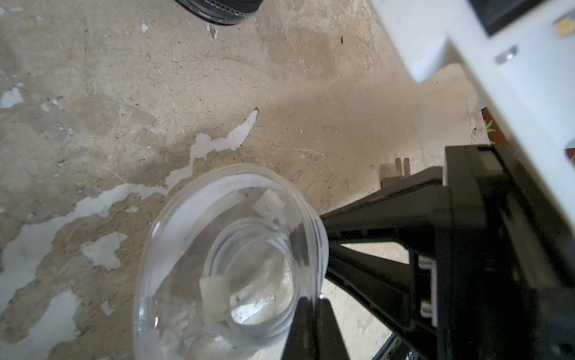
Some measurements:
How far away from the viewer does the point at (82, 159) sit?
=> 0.126 m
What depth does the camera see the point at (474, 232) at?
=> 0.074 m
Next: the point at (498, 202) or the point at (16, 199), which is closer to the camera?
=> the point at (498, 202)
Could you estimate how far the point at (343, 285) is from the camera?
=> 0.127 m
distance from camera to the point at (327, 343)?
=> 0.072 m
